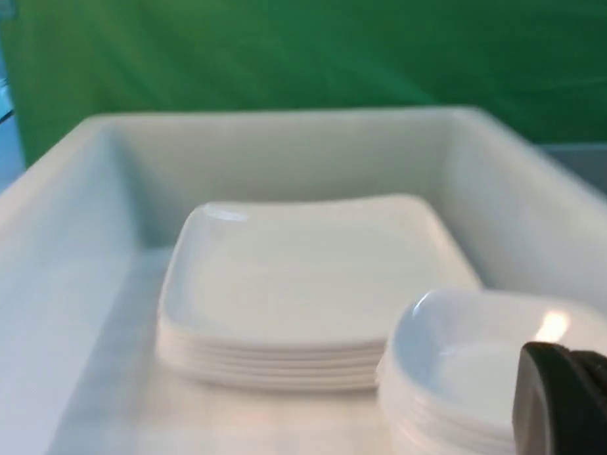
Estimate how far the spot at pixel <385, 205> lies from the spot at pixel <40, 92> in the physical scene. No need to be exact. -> 15 in.
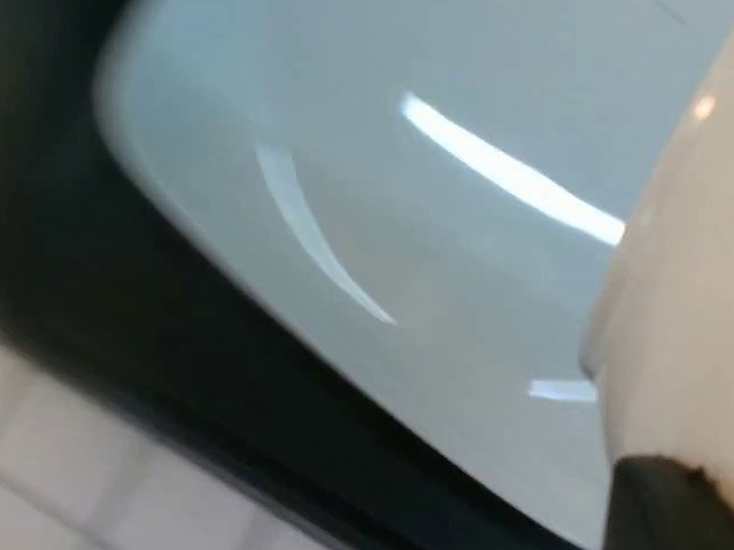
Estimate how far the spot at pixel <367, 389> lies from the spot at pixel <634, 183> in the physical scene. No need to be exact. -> 5 in.
